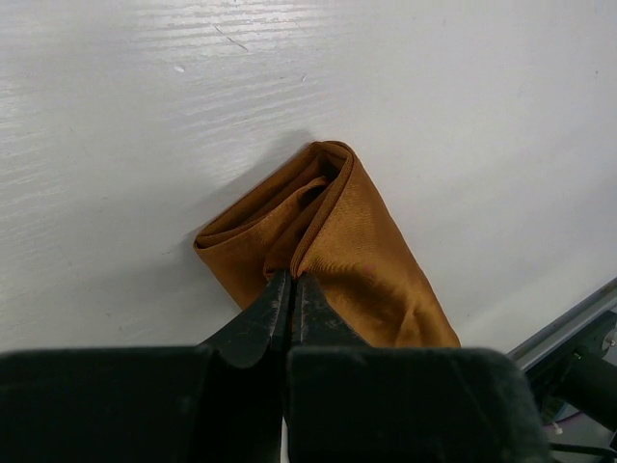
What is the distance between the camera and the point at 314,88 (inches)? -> It's 6.6in away.
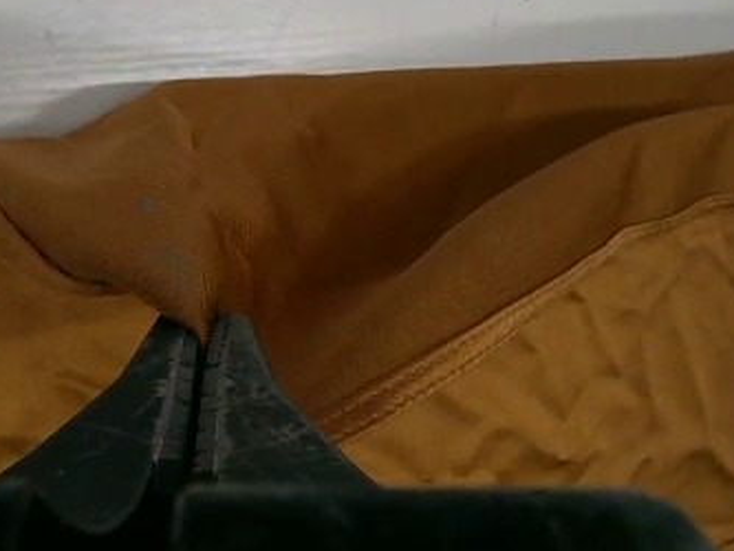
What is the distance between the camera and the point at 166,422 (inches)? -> It's 3.7in away.
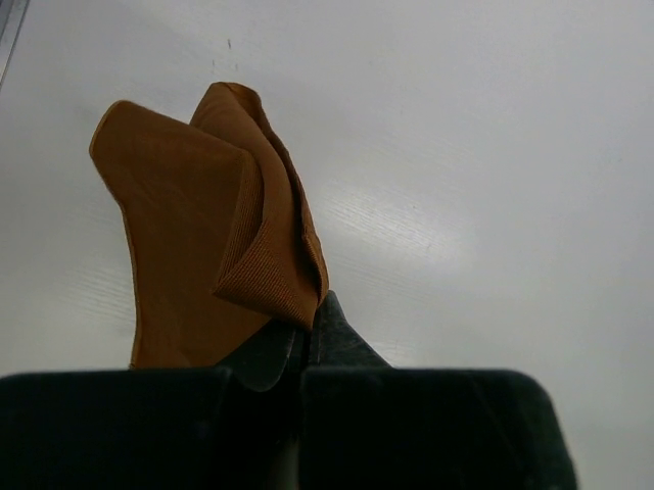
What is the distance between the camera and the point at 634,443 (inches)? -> It's 24.4in away.
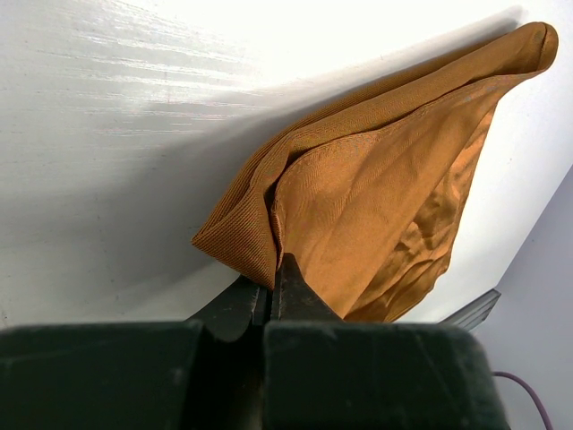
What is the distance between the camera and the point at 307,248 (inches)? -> It's 6.7in away.
